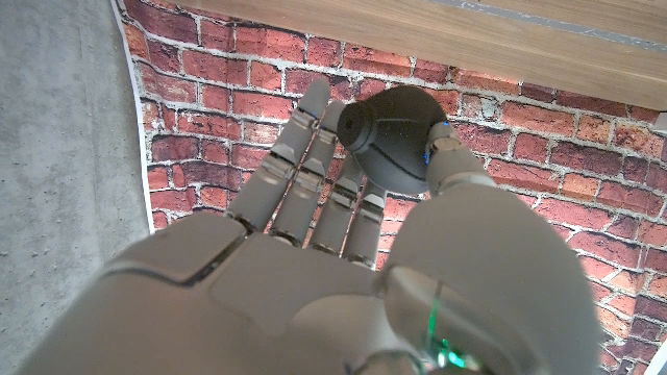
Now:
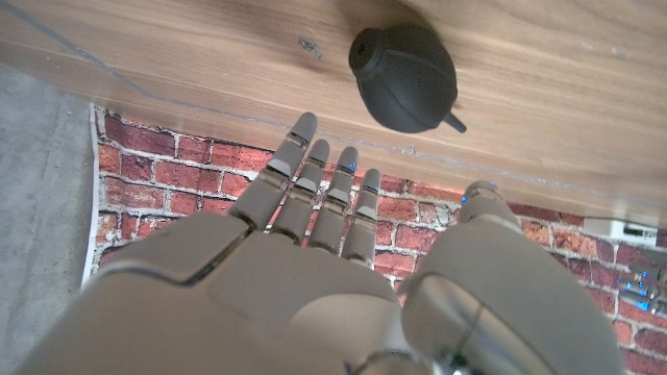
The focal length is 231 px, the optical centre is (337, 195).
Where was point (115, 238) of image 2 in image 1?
[160, 126]
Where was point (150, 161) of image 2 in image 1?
[176, 50]
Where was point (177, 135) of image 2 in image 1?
[198, 18]
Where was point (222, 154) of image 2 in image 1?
[247, 40]
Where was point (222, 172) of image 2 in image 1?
[249, 61]
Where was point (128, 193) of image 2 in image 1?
[162, 84]
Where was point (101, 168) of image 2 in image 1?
[132, 51]
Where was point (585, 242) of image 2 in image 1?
[651, 140]
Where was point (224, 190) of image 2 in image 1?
[253, 81]
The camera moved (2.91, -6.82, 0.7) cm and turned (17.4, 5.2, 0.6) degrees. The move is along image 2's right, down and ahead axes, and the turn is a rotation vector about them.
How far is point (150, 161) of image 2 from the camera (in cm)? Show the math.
Same point in image 1: (176, 50)
Lens distortion: small, but non-square pixels can throw off triangulation
Depth by eye ≈ 61.7 cm
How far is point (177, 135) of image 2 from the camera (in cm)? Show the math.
Same point in image 1: (198, 18)
Lens distortion: small, but non-square pixels can throw off triangulation
Depth by eye ≈ 63.0 cm
